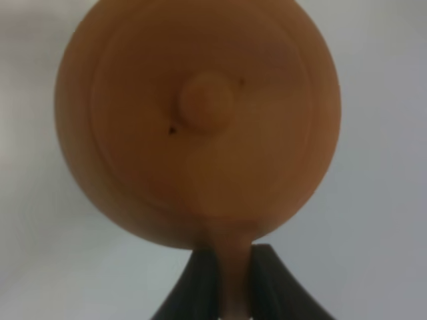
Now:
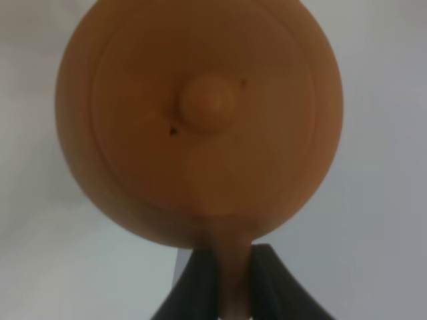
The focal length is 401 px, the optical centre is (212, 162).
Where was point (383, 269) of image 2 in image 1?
[418, 256]
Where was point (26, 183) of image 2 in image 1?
[36, 182]
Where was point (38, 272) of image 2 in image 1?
[56, 271]
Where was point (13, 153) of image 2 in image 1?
[19, 151]
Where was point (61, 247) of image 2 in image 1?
[77, 245]
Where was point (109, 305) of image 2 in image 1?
[134, 304]
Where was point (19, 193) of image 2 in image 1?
[30, 192]
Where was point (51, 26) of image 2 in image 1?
[48, 23]
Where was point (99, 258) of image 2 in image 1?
[119, 256]
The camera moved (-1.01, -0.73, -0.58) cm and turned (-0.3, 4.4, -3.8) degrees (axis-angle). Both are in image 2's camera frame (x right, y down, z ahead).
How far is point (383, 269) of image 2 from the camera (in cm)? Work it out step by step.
In image 1: (418, 256)
Lens distortion: small
Corrected for the turn = (418, 256) rotated by (0.3, -4.4, 3.8) degrees = (374, 263)
Shift in x = 374 − 383 = -9 px, too small to triangulate
Depth by eye ≈ 35.6 cm
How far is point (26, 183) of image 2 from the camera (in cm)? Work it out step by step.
In image 1: (36, 182)
Lens distortion: small
Corrected for the turn = (36, 182) rotated by (0.3, -4.4, 3.8) degrees = (-3, 167)
Shift in x = -3 − 26 = -29 px
Pixels from centre = -3 − 212 = -215 px
Depth = (focal length × move right − pixels from centre × move ahead) / shift = (401 × (-1.01) − (-215) × (-0.58)) / (-29) = (-405.01 − 124.7) / (-29) = -529.71 / (-29) = 18.3 cm
